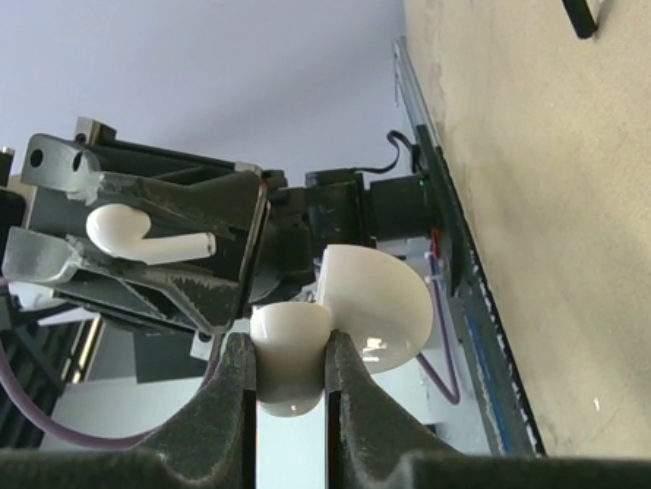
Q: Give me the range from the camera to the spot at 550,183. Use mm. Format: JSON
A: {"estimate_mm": 263}
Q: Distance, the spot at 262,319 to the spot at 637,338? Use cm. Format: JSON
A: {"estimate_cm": 13.3}
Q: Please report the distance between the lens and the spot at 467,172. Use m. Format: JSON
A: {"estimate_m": 0.453}
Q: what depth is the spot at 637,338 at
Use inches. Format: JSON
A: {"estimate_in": 7.7}
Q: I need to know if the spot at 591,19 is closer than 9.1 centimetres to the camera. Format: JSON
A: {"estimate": false}
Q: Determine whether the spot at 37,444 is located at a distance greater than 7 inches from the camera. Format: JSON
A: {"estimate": false}
